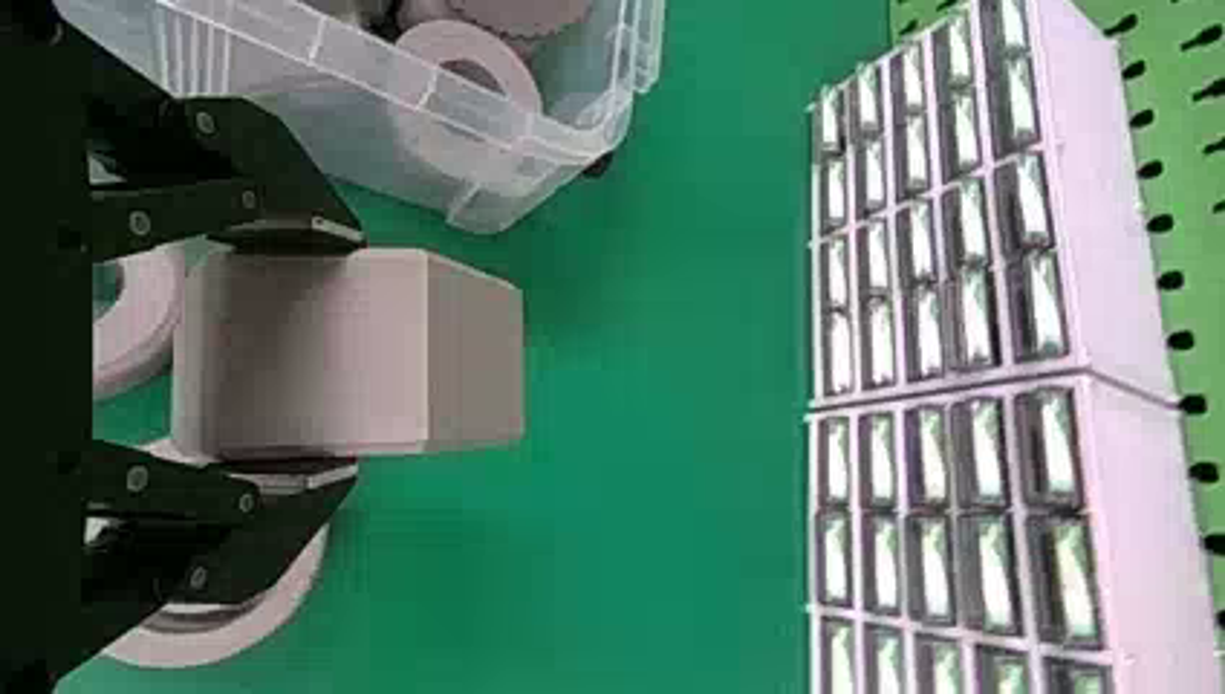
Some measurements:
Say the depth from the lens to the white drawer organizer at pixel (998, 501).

40.3 centimetres

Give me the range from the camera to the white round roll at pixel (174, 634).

25.8 centimetres

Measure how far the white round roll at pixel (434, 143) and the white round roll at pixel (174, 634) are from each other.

25.6 centimetres

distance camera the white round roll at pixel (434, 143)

32.9 centimetres

